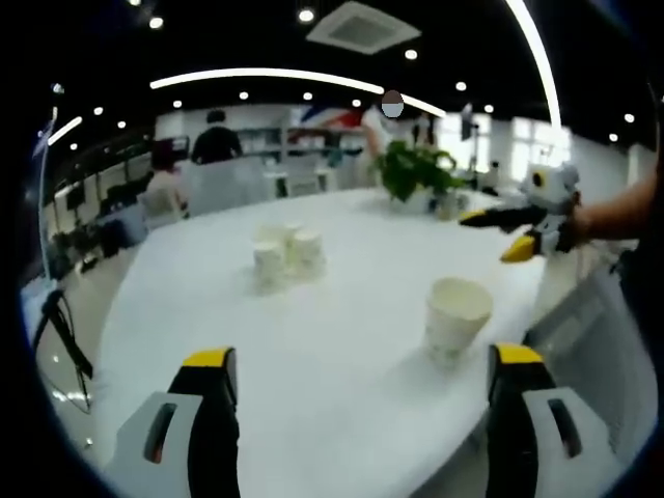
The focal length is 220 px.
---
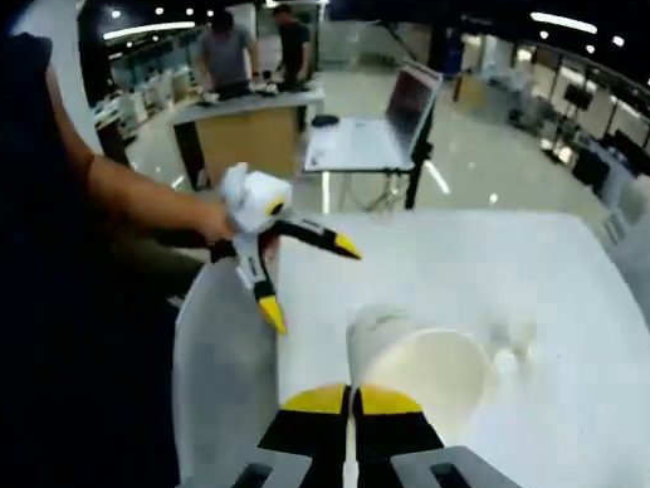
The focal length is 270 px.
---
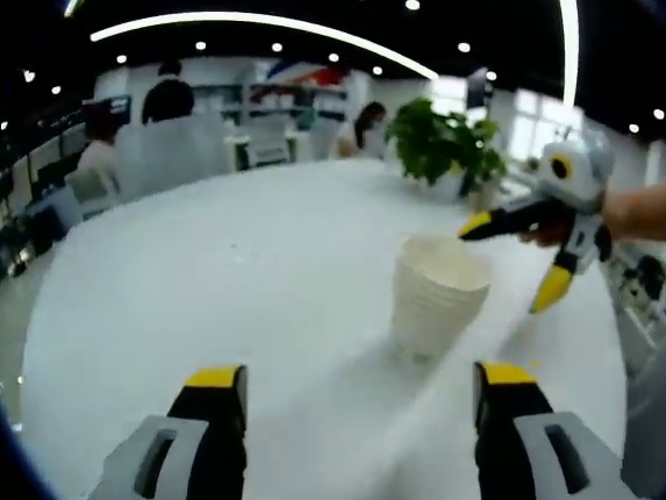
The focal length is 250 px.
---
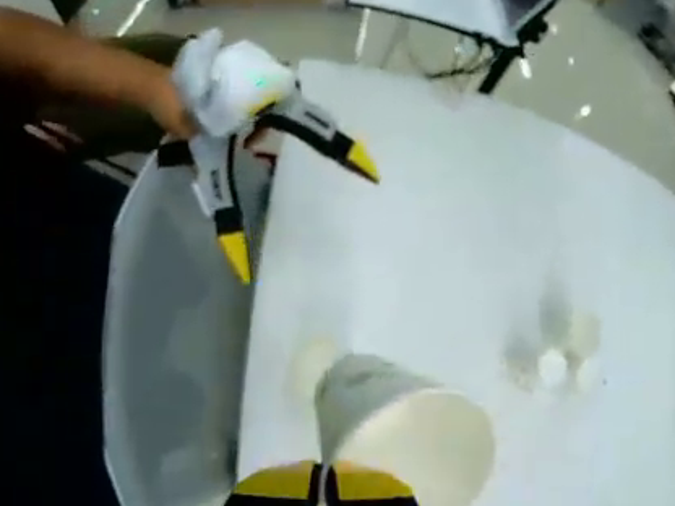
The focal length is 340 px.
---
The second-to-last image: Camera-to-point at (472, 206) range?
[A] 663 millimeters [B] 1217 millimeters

[A] 663 millimeters

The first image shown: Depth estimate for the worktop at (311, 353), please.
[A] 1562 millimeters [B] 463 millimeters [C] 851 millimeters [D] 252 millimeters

[D] 252 millimeters

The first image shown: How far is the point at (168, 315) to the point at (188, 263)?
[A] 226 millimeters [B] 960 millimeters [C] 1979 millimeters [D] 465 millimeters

[A] 226 millimeters

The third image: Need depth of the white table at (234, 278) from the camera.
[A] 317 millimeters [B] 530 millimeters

[A] 317 millimeters

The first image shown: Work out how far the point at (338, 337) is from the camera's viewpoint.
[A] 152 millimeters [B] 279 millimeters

[B] 279 millimeters

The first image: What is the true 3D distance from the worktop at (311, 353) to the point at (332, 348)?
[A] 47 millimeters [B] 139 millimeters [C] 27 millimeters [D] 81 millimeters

[C] 27 millimeters

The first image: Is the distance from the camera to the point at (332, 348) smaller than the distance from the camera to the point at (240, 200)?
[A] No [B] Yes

[B] Yes

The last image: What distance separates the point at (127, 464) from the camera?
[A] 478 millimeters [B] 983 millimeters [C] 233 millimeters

[C] 233 millimeters

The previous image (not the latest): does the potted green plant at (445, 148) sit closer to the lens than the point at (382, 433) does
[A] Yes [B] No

[B] No

